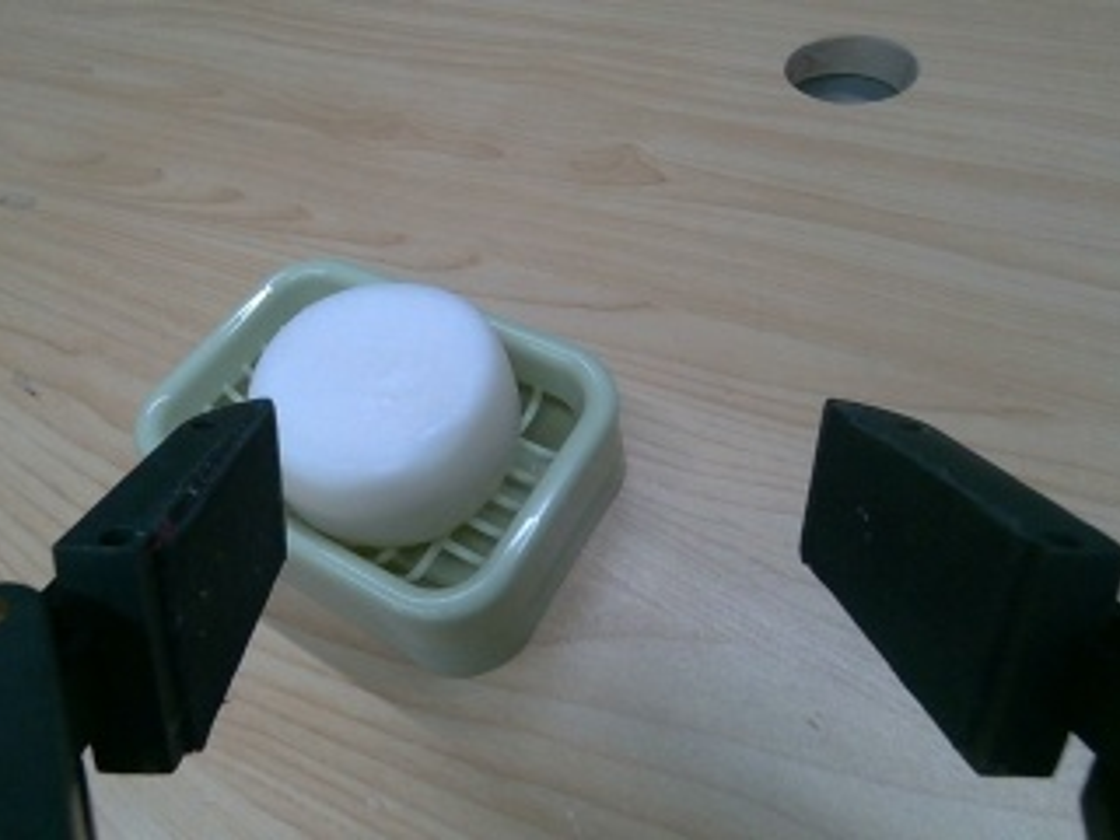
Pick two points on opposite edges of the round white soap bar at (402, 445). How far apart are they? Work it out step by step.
Actual size: about 6.5 cm
Edges: (354, 291), (430, 535)
Apparent size = sqrt((430 - 354)^2 + (535 - 291)^2) = 256 px
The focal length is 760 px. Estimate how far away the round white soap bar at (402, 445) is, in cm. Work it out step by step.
Depth = focal length * actual size / apparent size = 760 * 6.5 / 256 = 19.3 cm
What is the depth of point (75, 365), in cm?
27.9
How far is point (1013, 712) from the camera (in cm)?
6.9
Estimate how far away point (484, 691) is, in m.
0.186
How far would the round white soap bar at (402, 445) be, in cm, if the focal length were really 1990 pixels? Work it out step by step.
Depth = focal length * actual size / apparent size = 1990 * 6.5 / 256 = 50.5 cm
